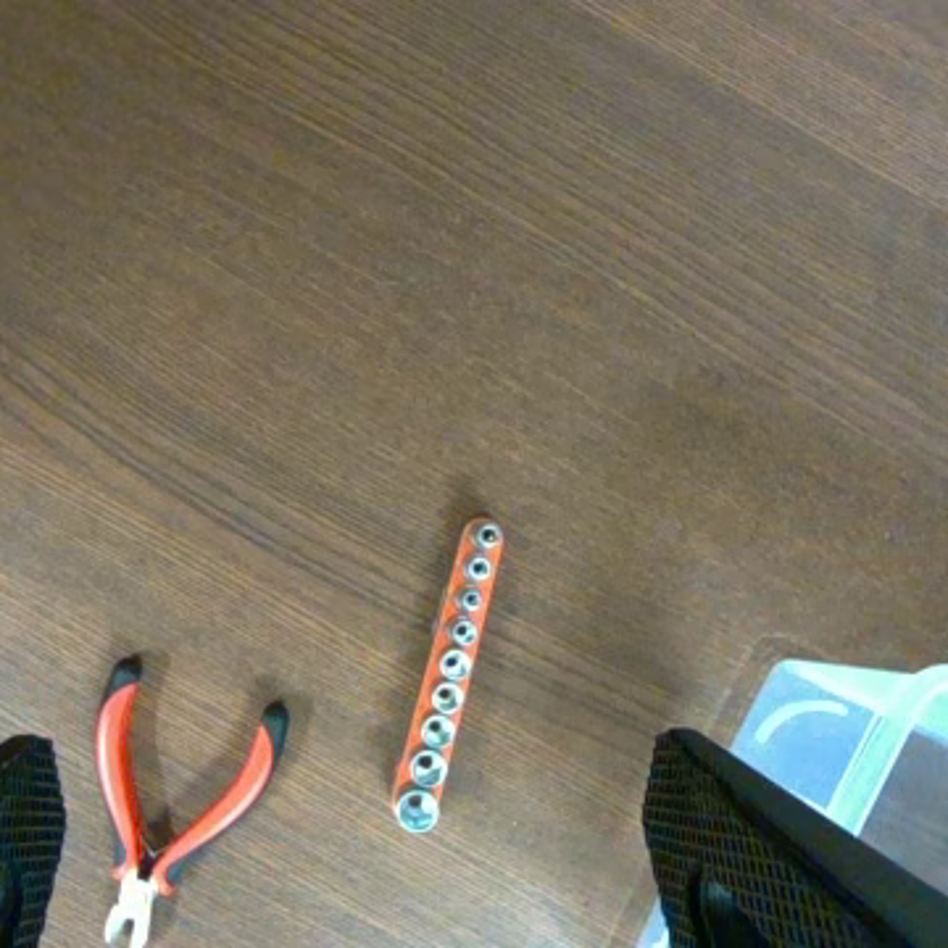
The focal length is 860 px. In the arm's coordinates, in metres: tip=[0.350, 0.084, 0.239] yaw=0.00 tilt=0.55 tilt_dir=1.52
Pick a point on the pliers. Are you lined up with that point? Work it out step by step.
Pliers: pixel (151, 867)
Spot straight below the gripper: (337, 619)
Offset right in the image ≈ -0.070 m
Offset up in the image ≈ -0.094 m
Image right, in the arm's axes = (cos(yaw), sin(yaw)) = (cos(0.00), sin(0.00)) = (1.000, 0.000)
Image up, in the arm's axes = (-sin(yaw), cos(yaw)) = (0.000, 1.000)
Move = offset right × image right + offset up × image up = -0.070 × (1.000, 0.000) + (-0.094) × (0.000, 1.000) = (-0.070, -0.094) m
Target = tip + move = (0.350, 0.084) + (-0.070, -0.094) = (0.280, -0.010) m
Length of the move = √((-0.070)² + (-0.094)²) = 0.117 m
Lined up (within 0.02 m)? 0.117 ≥ 0.02, so no
